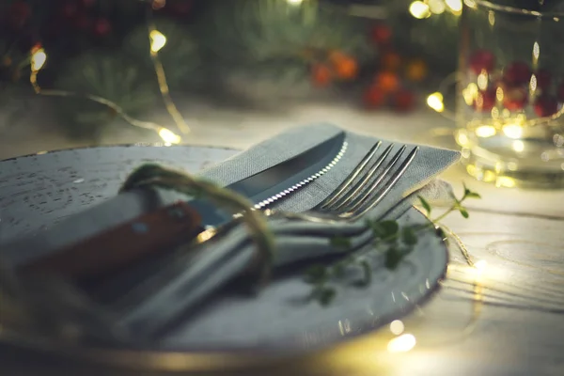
If I'm looking through this camera, how far away is point 227,321? (Unit: inches) Answer in JSON. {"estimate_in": 19.6}
Estimate depth: the green herb sprig. (Unit: inches) Answer in JSON. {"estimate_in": 22.8}
From the camera's point of view, is the silver fork at 238,260 more than 30 inches away? Answer in JSON. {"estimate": false}
What distance separates the wooden knife handle from the camera? (Unit: inches) Answer in JSON. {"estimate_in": 20.6}
Looking at this photo, is point 562,72 or the folded napkin at 289,234 farther from where the picture was taken? Answer in JSON. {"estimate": "point 562,72"}
If I'm looking through this camera, how far away is point 497,219? (Unit: inches) Answer in JSON. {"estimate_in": 29.2}
